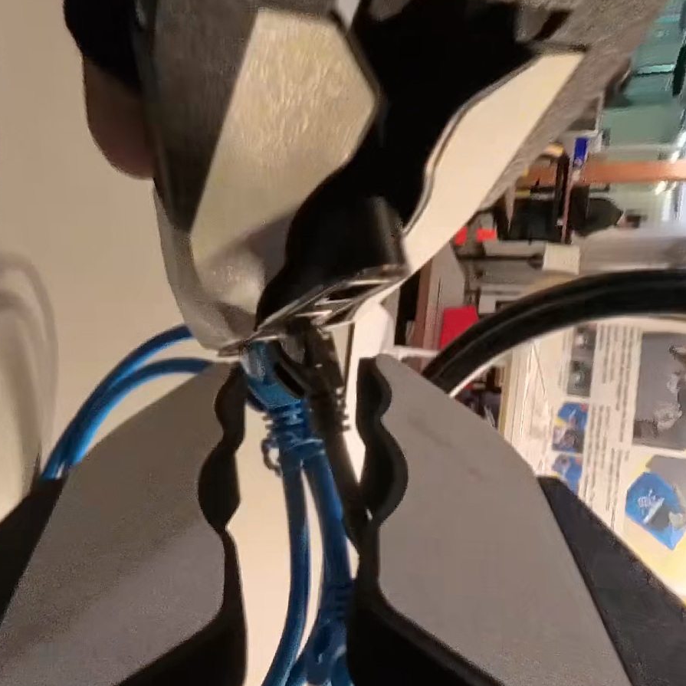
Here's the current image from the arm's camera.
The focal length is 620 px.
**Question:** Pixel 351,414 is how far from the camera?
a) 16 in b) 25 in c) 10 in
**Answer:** b)

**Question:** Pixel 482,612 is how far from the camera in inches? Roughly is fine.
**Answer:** 3 in.

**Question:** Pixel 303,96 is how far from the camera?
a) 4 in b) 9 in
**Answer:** a)

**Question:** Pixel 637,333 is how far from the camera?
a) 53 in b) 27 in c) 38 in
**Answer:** b)

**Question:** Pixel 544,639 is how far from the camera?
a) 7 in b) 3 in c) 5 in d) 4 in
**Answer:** b)

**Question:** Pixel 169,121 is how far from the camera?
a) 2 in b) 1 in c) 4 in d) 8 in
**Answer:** c)

